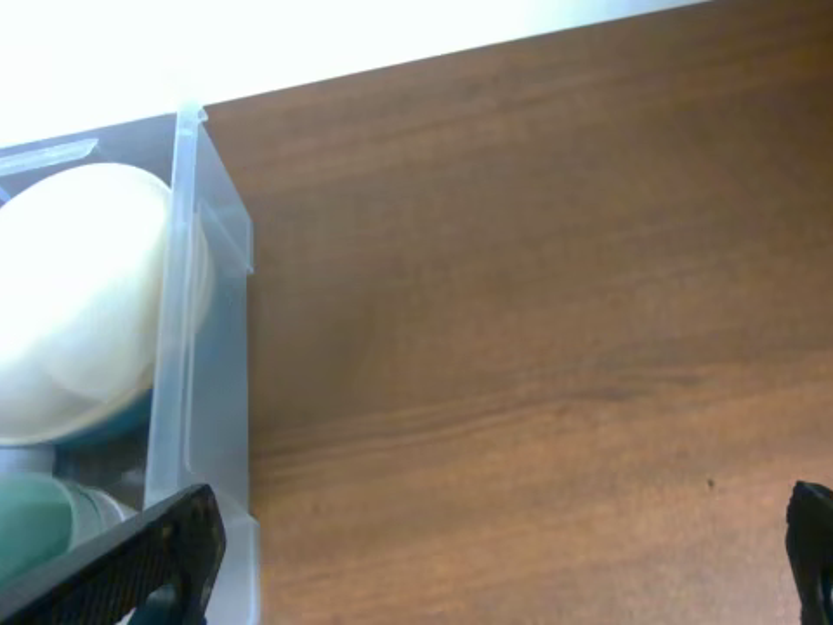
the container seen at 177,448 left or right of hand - Left
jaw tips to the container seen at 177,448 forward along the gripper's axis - 14.9 cm
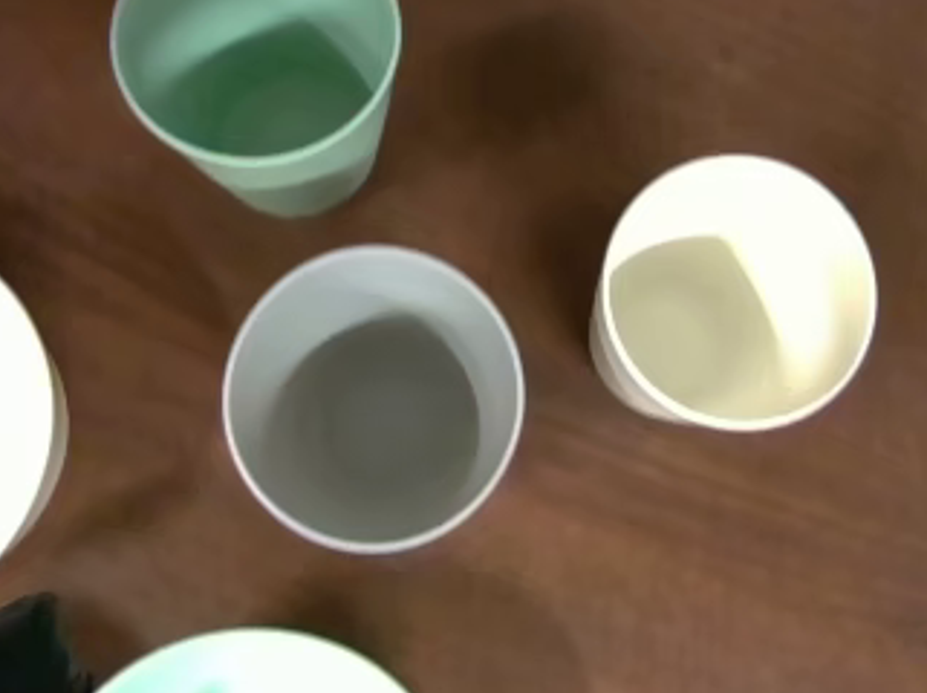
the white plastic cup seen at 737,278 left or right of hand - Right
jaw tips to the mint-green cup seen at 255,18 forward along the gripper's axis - 24.5 cm
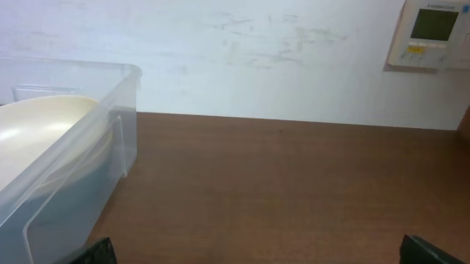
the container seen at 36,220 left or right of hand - Left
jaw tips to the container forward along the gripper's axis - 8.6 cm
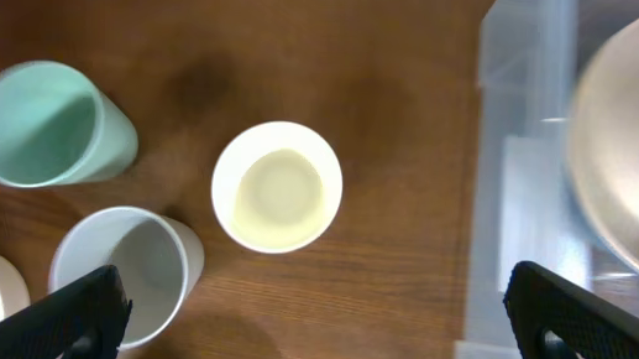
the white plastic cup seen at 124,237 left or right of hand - Left
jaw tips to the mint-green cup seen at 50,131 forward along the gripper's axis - 19.8 cm
